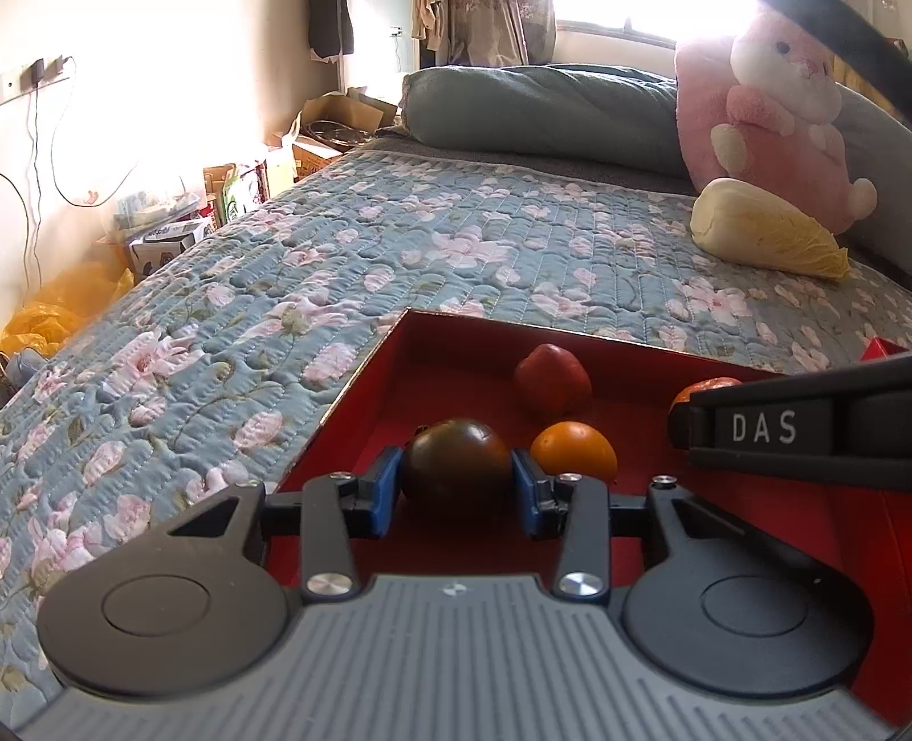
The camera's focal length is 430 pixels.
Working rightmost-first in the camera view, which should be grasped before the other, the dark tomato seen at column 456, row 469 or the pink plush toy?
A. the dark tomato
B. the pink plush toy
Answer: B
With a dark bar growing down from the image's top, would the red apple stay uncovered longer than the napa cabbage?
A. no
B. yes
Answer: B
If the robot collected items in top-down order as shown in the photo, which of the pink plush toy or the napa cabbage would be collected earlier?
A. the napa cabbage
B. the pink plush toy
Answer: B
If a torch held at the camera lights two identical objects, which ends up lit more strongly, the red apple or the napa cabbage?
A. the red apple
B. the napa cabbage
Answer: A
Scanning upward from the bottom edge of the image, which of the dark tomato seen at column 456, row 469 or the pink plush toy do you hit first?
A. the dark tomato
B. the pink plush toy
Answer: A
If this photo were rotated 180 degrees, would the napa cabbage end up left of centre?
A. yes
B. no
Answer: A
